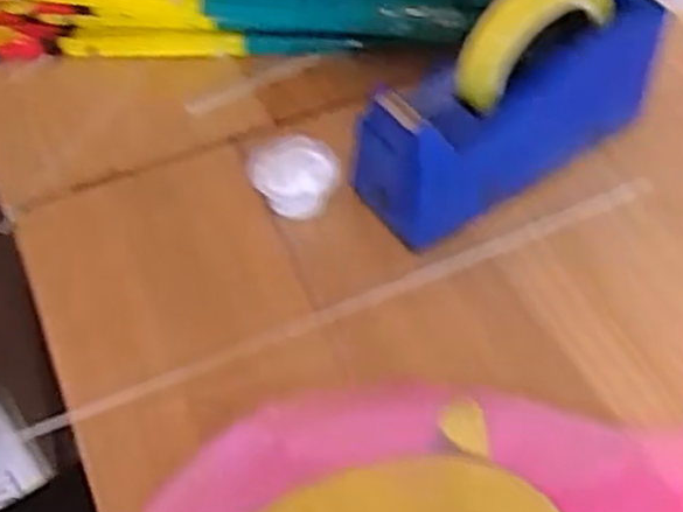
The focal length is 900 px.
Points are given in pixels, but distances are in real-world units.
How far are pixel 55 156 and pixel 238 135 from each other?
0.131 m

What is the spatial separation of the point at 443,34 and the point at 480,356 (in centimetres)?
24.8

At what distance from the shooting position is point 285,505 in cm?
47.1

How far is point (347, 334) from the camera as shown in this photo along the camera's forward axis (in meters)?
0.527

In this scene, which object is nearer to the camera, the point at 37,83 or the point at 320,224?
the point at 320,224

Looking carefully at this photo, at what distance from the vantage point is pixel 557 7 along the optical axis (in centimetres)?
52.4

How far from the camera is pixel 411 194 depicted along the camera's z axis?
0.524m

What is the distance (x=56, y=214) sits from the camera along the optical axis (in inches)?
23.24

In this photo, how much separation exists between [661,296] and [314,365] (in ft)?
0.686

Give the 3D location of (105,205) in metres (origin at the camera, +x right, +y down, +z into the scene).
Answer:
(-0.157, -0.033, 0.598)

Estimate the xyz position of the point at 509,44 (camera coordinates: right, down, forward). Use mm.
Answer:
(99, -125, 529)

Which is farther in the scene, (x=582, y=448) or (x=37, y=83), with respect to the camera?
(x=37, y=83)

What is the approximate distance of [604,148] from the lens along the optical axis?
1.958 ft

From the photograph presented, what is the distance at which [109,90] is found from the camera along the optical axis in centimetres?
67.2

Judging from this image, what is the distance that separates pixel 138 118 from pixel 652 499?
417mm

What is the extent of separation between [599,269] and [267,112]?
0.828 feet

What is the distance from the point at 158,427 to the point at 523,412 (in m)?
0.200

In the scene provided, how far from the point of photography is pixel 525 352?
522 millimetres

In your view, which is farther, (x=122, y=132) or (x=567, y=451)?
(x=122, y=132)

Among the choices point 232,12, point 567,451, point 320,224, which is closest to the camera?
point 567,451

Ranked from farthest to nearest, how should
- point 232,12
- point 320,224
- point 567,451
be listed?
point 232,12
point 320,224
point 567,451

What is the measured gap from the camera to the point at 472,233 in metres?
0.564

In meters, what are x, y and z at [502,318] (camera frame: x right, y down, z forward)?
(0.094, 0.037, 0.535)
